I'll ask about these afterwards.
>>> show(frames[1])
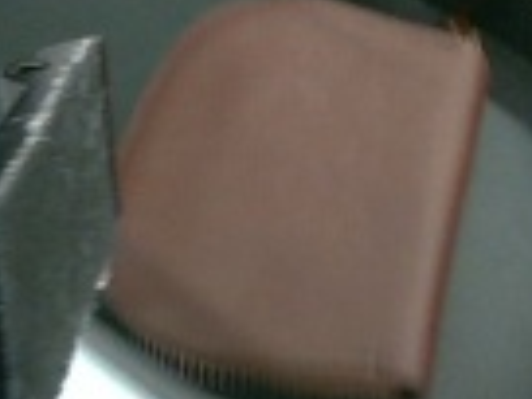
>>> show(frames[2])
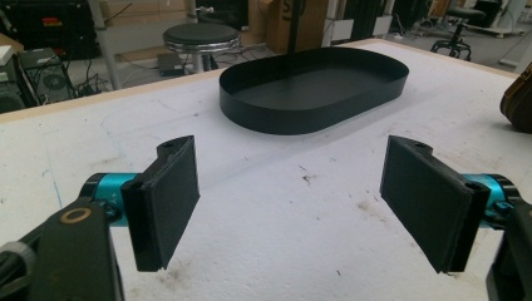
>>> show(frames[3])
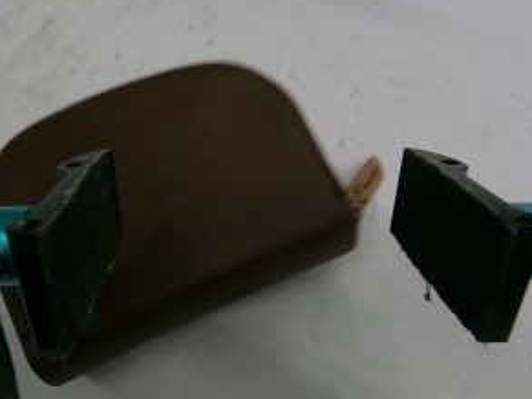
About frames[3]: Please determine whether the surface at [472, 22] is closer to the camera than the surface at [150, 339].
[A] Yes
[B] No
[B]
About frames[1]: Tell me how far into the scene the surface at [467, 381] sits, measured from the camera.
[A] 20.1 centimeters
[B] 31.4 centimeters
[A]
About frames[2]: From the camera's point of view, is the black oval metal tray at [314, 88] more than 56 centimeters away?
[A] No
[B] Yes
[A]
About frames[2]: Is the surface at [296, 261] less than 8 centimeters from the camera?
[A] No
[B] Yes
[A]
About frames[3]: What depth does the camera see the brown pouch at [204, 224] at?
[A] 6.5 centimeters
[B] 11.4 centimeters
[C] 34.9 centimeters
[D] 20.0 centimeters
[B]
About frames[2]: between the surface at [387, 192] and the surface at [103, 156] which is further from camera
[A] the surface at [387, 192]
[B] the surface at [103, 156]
[B]
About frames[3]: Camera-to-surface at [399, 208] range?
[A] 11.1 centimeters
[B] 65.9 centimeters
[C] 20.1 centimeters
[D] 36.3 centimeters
[A]
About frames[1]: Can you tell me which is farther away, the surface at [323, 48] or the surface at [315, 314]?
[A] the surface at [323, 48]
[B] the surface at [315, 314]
[A]
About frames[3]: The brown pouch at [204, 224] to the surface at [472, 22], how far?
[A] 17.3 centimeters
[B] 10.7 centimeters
[A]
